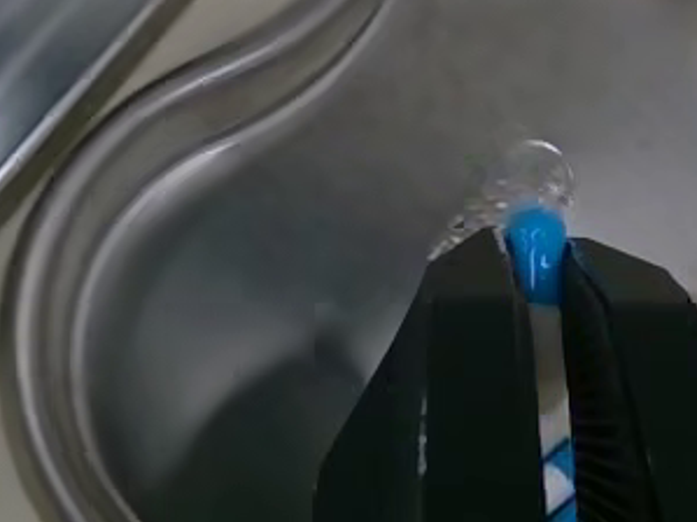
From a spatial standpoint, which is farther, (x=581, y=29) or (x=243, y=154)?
(x=581, y=29)

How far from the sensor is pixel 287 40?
158 millimetres

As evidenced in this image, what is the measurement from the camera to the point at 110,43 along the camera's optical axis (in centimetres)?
14.5

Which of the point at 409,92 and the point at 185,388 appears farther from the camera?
the point at 409,92

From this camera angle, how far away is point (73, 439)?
0.443ft

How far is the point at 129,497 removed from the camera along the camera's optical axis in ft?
0.463

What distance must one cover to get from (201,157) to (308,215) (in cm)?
2.1

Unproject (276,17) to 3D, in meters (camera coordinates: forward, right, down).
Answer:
(0.158, -0.013, -0.042)

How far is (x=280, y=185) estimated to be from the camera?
0.535 ft

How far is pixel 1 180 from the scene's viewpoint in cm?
13.9

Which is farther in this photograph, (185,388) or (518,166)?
(518,166)

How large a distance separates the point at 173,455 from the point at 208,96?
0.058 metres

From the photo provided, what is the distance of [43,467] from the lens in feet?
0.417

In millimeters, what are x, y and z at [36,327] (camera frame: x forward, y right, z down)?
(136, -44, 9)

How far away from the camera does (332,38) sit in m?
0.165

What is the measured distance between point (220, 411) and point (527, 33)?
0.314 ft

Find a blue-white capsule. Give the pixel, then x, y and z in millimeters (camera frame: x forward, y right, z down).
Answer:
(534, 243), at (96, 20, -2)
